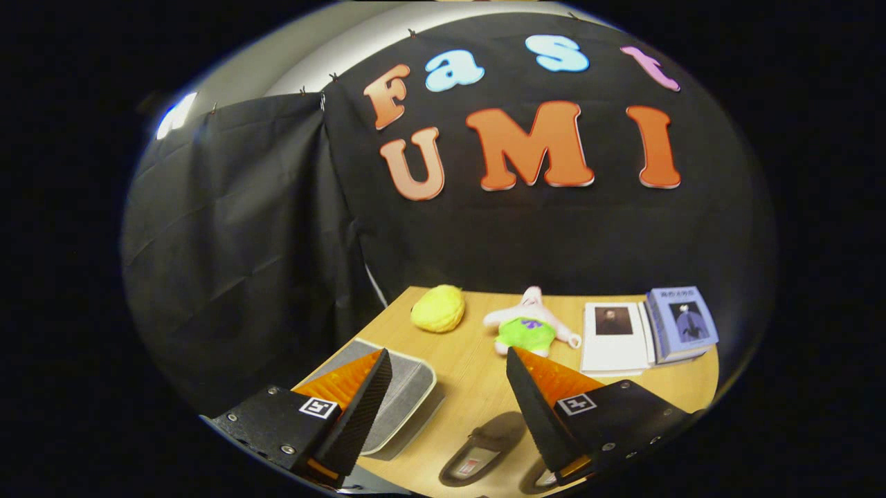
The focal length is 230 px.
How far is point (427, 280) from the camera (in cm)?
113.1
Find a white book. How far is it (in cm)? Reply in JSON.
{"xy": [615, 337], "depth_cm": 42.2}
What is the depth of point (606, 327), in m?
0.466
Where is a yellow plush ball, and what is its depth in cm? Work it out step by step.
Location: (438, 308)
Edge pixels: (416, 302), (463, 315)
Span in the image = √((463 − 416)² + (315 − 302)²) = 49 px
Actual span ≈ 15.0 cm
Distance = focal length × actual span ÷ span in the image = 230 × 15.0 ÷ 49 = 70.4 cm
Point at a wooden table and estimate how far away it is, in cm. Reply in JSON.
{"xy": [477, 387], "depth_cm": 44.5}
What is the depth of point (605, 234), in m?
0.631
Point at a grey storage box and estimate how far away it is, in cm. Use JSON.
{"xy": [408, 401], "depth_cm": 30.0}
